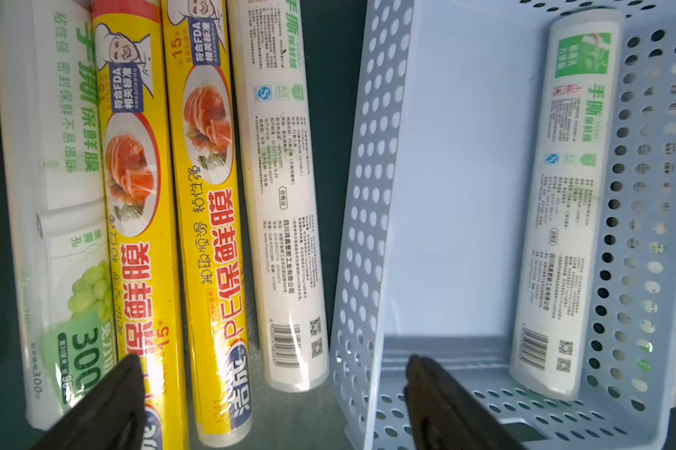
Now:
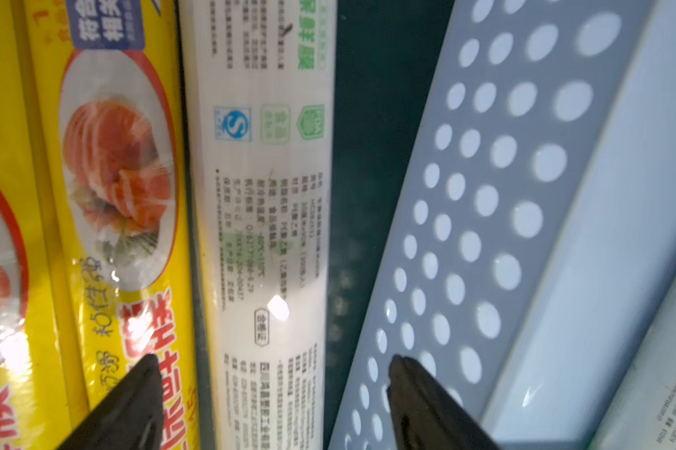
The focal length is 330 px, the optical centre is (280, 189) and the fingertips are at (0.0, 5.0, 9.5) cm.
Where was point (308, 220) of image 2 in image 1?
[301, 139]
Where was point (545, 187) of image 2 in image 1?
[401, 106]
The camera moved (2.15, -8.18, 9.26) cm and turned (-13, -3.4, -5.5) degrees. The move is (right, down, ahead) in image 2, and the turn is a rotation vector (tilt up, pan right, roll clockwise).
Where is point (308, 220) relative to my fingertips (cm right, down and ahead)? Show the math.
In image 1: (301, 139)
Lens distortion: small
Without the rotation = (301, 139) rotated by (13, 3.4, 5.5) degrees = (332, 61)
Shift in y = 61 - 220 = -159 px
Pixels from centre = 61 - 189 = -128 px
Depth = (focal length * move down - pixels from centre * move ahead) / shift = (330 * (-8.18) - (-128) * 9.26) / (-159) = (-2699.4 - (-1185.28)) / (-159) = -1514.12 / (-159) = 9.5 cm
Right of the camera = (x - centre x) * depth / focal length = (308 - 280) * 9.5 / 330 = 0.8 cm
Down from the camera = (y - centre y) * depth / focal length = (220 - 189) * 9.5 / 330 = 0.9 cm
From the fingertips = (right, down, depth) - fingertips = (0.8, 0.9, 9.5) - (0.0, 5.0, 9.5) = (0.8, -4.1, 0.0) cm
Is that point where the fingertips would close? no
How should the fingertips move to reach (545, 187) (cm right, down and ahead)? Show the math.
In image 1: (401, 106)
Lens distortion: small, but non-square pixels can throw off triangulation
Estimated depth ≈ 8.6 cm
Right of the camera = (x - centre x) * depth / focal length = (545 - 280) * 8.6 / 330 = 6.9 cm
Down from the camera = (y - centre y) * depth / focal length = (187 - 189) * 8.6 / 330 = -0.1 cm
From the fingertips = (right, down, depth) - fingertips = (6.9, -0.1, 8.6) - (0.0, 5.0, 9.5) = (6.9, -5.1, -0.9) cm
Is that point where the fingertips would close? no
